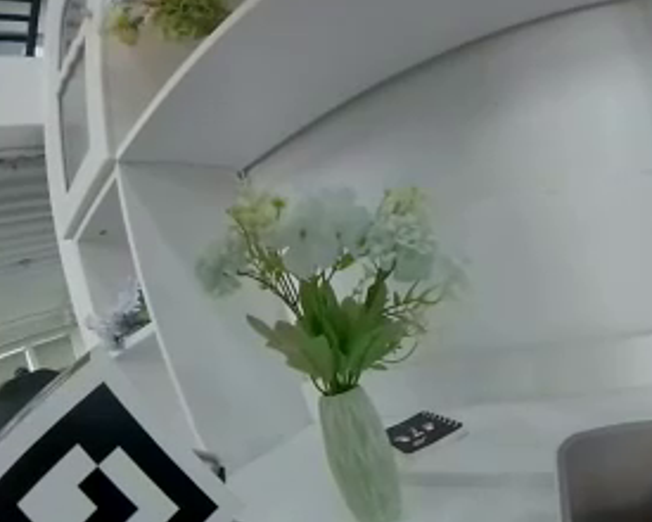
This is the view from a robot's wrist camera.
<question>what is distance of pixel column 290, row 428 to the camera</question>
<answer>About 628 millimetres</answer>
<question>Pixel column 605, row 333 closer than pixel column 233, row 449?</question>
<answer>Yes</answer>
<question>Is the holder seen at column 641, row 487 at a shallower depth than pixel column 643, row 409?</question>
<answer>Yes</answer>
